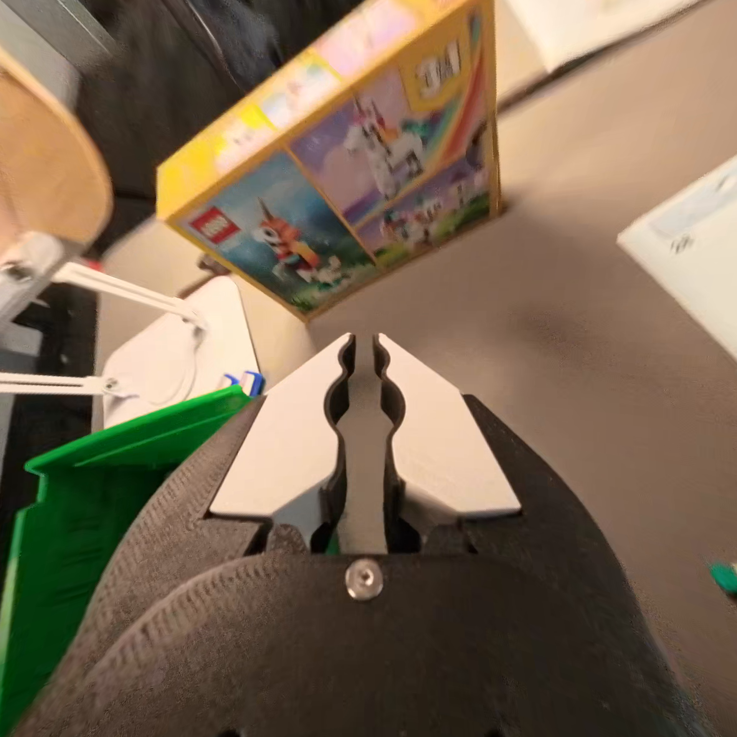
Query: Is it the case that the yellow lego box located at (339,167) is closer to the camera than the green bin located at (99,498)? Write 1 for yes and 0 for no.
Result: 1
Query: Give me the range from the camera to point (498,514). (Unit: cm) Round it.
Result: It's 6 centimeters away.
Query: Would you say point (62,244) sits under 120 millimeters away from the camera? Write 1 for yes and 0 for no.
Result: 0
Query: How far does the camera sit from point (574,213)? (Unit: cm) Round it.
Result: Maybe 23 centimeters.
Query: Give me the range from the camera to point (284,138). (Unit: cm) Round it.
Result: It's 16 centimeters away.
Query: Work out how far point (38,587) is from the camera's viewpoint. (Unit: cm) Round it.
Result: The camera is 21 centimeters from point (38,587).
